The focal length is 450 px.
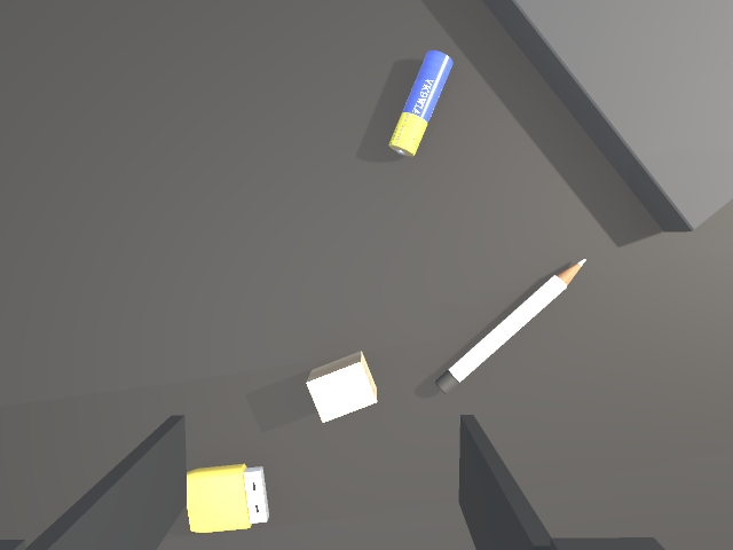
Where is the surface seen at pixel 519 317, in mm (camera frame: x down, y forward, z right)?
(23, 235, 81)

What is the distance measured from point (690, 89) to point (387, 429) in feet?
0.746

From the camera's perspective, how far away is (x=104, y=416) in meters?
0.250

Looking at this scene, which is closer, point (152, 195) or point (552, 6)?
point (552, 6)

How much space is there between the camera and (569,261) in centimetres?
24.1

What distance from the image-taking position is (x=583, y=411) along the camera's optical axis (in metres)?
0.248

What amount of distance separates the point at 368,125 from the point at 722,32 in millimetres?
171

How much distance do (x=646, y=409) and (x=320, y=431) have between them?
182mm

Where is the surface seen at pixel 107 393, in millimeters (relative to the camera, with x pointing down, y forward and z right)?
(66, 249, -145)

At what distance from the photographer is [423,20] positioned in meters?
0.230

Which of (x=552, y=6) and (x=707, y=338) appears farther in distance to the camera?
(x=707, y=338)

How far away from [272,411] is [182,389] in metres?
0.051

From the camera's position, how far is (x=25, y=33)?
23.2 cm

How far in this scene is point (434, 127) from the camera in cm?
23.5

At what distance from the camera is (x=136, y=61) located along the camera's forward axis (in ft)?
0.765

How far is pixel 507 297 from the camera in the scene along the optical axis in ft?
0.797
